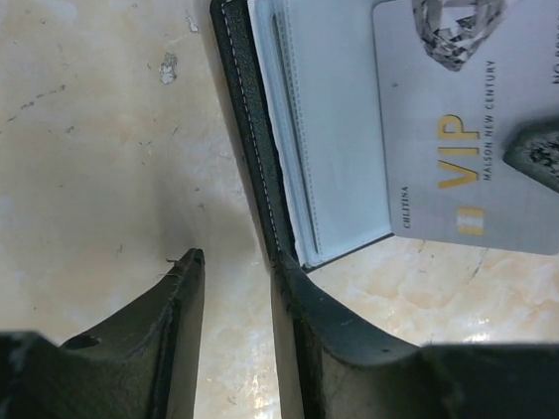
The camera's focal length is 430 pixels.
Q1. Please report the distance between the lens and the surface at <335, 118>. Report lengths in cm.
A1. 14.6 centimetres

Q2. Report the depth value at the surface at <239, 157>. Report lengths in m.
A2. 0.145 metres

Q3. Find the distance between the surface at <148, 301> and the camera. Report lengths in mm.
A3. 95 millimetres

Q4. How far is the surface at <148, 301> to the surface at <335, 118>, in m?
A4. 0.087 metres

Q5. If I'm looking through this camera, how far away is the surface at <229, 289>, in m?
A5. 0.162 metres

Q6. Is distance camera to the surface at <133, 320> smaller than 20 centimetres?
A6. Yes

